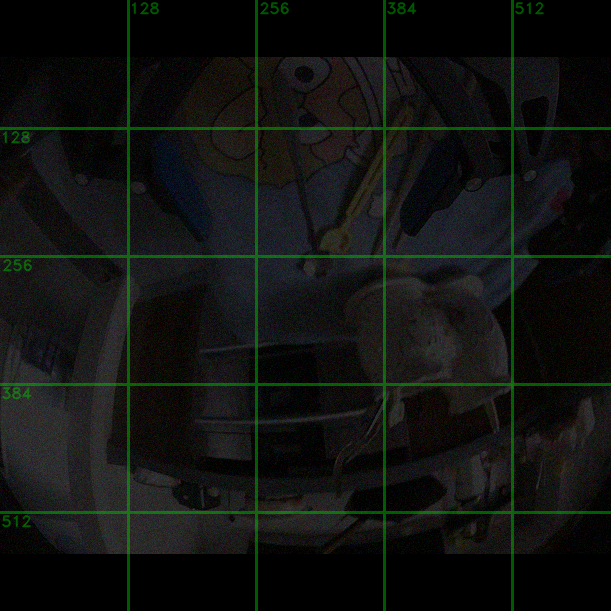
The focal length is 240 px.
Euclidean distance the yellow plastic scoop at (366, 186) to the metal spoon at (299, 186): 1.8 inches
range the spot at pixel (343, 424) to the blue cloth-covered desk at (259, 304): 16.1 inches
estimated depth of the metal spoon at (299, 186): 5.8 inches
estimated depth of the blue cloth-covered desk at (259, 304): 10.2 inches
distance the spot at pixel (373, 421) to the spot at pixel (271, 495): 27.9 inches
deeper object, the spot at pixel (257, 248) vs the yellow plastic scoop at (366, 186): The spot at pixel (257, 248)
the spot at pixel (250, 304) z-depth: 10.1 inches
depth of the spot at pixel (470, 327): 7.5 inches
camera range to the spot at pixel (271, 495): 23.4 inches
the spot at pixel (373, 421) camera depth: 7.3 inches
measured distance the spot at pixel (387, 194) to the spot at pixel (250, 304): 7.0 inches
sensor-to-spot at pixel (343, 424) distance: 20.0 inches
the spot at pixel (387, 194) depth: 6.2 inches
